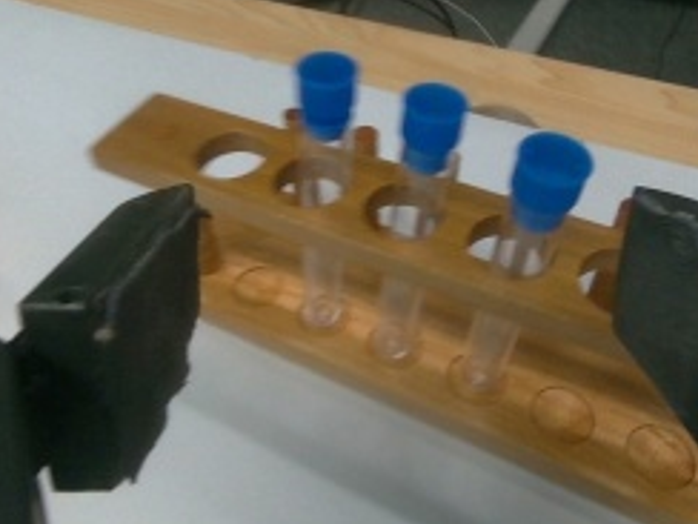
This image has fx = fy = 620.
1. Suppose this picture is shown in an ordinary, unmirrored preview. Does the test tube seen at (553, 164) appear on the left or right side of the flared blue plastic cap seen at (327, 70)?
right
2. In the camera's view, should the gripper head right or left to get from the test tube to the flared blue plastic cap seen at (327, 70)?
left
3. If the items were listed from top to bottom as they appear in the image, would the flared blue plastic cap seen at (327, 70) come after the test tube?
no
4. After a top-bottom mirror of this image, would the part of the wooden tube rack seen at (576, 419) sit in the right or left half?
right
